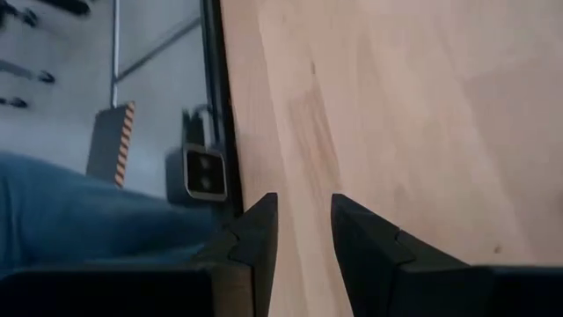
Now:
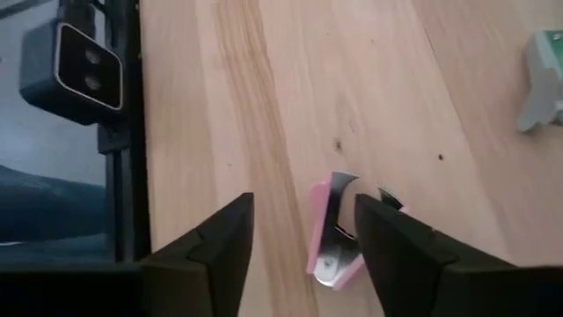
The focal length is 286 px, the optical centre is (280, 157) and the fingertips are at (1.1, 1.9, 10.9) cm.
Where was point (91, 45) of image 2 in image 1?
[203, 155]
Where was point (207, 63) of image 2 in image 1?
[285, 154]
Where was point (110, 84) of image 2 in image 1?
[217, 180]
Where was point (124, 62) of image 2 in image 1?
[225, 154]
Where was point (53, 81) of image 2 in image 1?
[184, 191]
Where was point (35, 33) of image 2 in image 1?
[172, 158]
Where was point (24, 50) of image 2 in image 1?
[166, 170]
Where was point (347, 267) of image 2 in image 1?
out of view
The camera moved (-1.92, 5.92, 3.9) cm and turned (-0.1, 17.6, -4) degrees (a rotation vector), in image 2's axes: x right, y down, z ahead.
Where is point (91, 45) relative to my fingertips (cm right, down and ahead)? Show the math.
Same point in image 1: (203, 155)
Lens distortion: small
Without the rotation = (203, 155) rotated by (0.1, -17.6, 4) degrees = (97, 145)
Parallax in y = 145 - 45 = 100 px
Pixels from centre = 145 - 157 = -12 px
Depth = (focal length × move down - pixels from centre × move ahead) / parallax = (286 × 5.92 - (-12) × 3.9) / 100 = (1693.12 - (-46.8)) / 100 = 1739.92 / 100 = 17.4 cm
Right of the camera = (x - centre x) × depth / focal length = (91 - 280) × 17.4 / 286 = -11.5 cm
Down from the camera = (y - centre y) × depth / focal length = (45 - 157) × 17.4 / 286 = -6.8 cm
From the fingertips = (right, down, depth) - fingertips = (-11.5, -6.8, 17.4) - (1.1, 1.9, 10.9) = (-12.6, -8.7, 6.5) cm
Is that point where the fingertips would close? no
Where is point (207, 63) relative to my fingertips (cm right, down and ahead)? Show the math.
Same point in image 1: (285, 154)
Lens distortion: small
Without the rotation = (285, 154) rotated by (0.1, -17.6, 4) degrees = (195, 151)
Parallax in y = 151 - 63 = 88 px
Pixels from centre = 151 - 157 = -6 px
Depth = (focal length × move down - pixels from centre × move ahead) / parallax = (286 × 5.92 - (-6) × 3.9) / 88 = (1693.12 - (-23.4)) / 88 = 1716.52 / 88 = 19.5 cm
Right of the camera = (x - centre x) × depth / focal length = (207 - 280) × 19.5 / 286 = -5.0 cm
Down from the camera = (y - centre y) × depth / focal length = (63 - 157) × 19.5 / 286 = -6.4 cm
From the fingertips = (right, down, depth) - fingertips = (-5.0, -6.4, 19.5) - (1.1, 1.9, 10.9) = (-6.1, -8.3, 8.6) cm
Is that point where the fingertips would close? no
